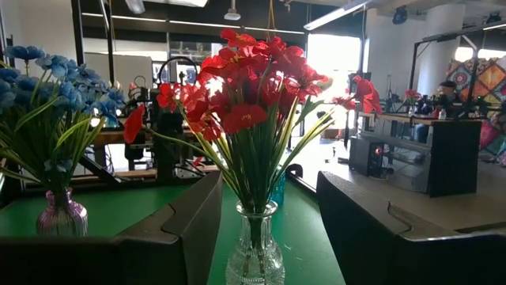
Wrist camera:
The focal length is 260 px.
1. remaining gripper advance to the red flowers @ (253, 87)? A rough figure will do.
about 14 centimetres
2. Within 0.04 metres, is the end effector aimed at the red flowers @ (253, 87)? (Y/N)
Y
